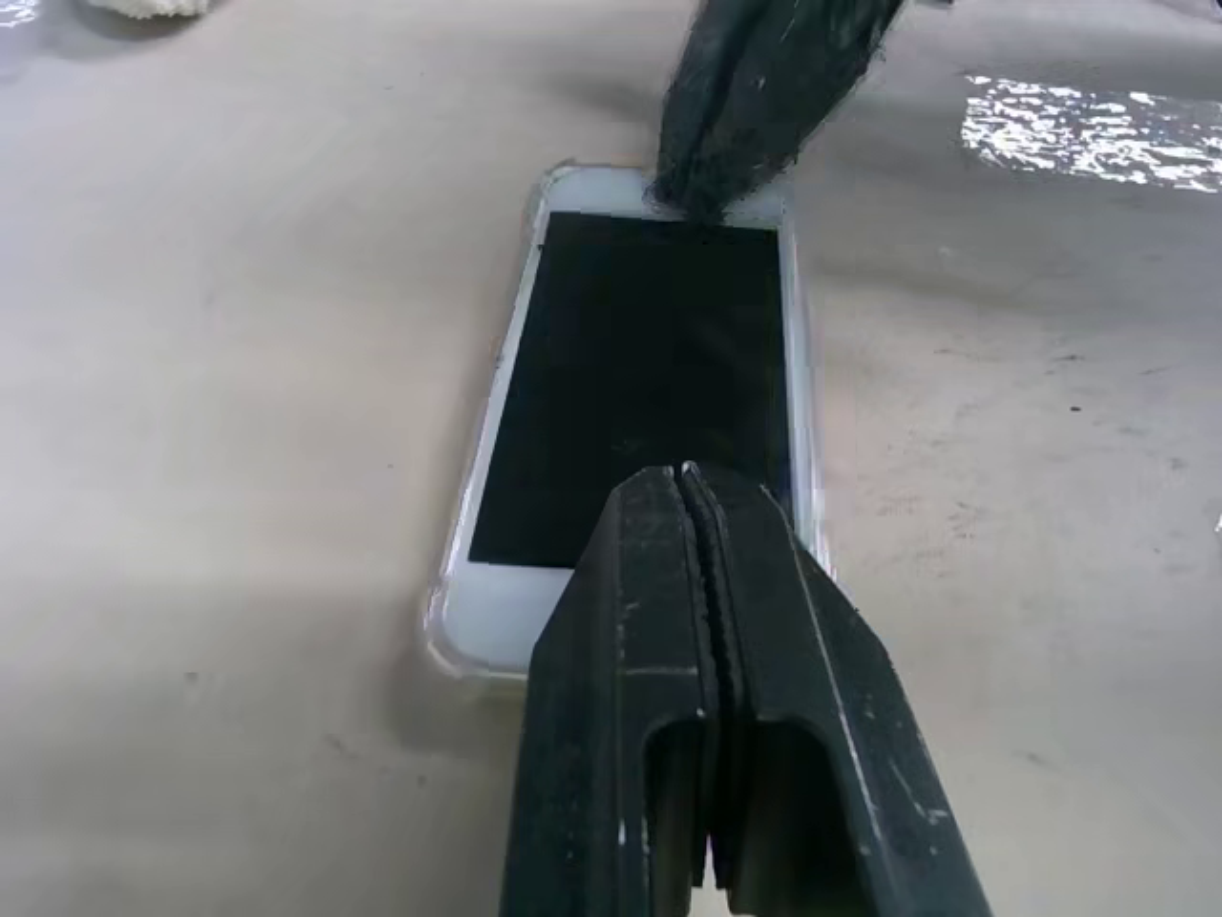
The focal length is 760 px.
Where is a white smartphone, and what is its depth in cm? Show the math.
Location: (655, 348)
Endpoints: (485, 413), (816, 455)
Apparent size = √((816 − 485)² + (455 − 413)²) = 334 px
True size ≈ 6.0 cm
Distance = focal length × true size / apparent size = 760 × 6.0 / 334 = 13.7 cm
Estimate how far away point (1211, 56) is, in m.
0.218
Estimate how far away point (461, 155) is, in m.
0.187
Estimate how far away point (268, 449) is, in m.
0.136
